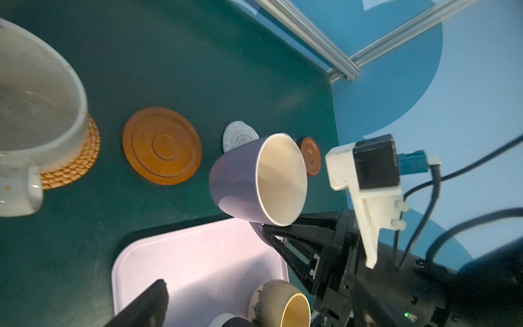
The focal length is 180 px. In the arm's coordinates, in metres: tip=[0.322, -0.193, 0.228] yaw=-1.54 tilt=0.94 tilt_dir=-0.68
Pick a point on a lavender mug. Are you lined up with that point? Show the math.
Lavender mug: at (235, 184)
Going straight down, the gripper lands at: (151, 242)
Gap right in the image ~ 0.031 m
Gap up in the image ~ 0.059 m
Image right, in the arm's axes = (cos(yaw), sin(yaw)) = (cos(-1.54), sin(-1.54)) = (0.031, -1.000)
Image up, in the arm's axes = (-sin(yaw), cos(yaw)) = (1.000, 0.031)
Move = gap right * image right + gap up * image up = 0.031 * (0.031, -1.000) + 0.059 * (1.000, 0.031) = (0.060, -0.029) m
Target = tip + move = (0.322, -0.193) + (0.060, -0.029) = (0.382, -0.222) m
Distance to move = sqrt(0.060**2 + (-0.029)**2) = 0.067 m
Lined up (within 0.02 m)? 0.067 >= 0.02, so no
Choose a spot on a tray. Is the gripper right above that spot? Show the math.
Tray: at (184, 255)
Going straight down, the gripper lands at: (151, 242)
Gap right in the image ~ 0.045 m
Gap up in the image ~ -0.020 m
Image right, in the arm's axes = (cos(yaw), sin(yaw)) = (cos(-1.54), sin(-1.54)) = (0.031, -1.000)
Image up, in the arm's axes = (-sin(yaw), cos(yaw)) = (1.000, 0.031)
Move = gap right * image right + gap up * image up = 0.045 * (0.031, -1.000) + (-0.020) * (1.000, 0.031) = (-0.019, -0.046) m
Target = tip + move = (0.322, -0.193) + (-0.019, -0.046) = (0.303, -0.239) m
Distance to move = sqrt((-0.019)**2 + (-0.046)**2) = 0.050 m
Lined up (within 0.02 m)? 0.050 >= 0.02, so no
